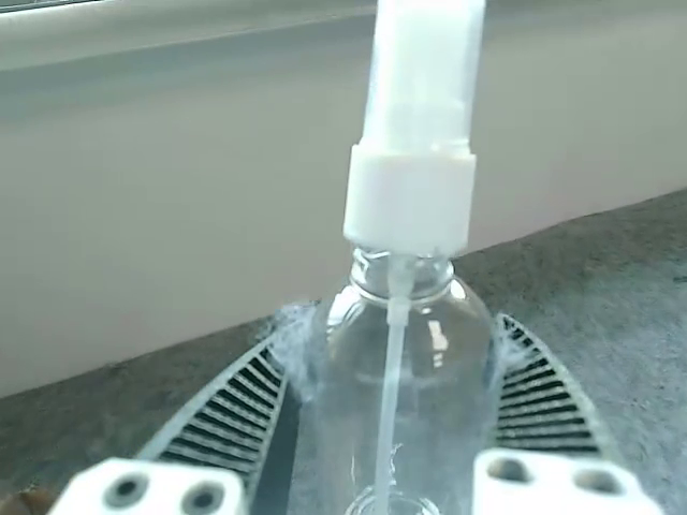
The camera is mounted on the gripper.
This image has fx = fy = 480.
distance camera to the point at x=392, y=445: 0.114 meters
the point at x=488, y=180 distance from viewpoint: 0.467 meters
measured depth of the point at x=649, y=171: 0.540 meters
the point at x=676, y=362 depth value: 0.351 meters
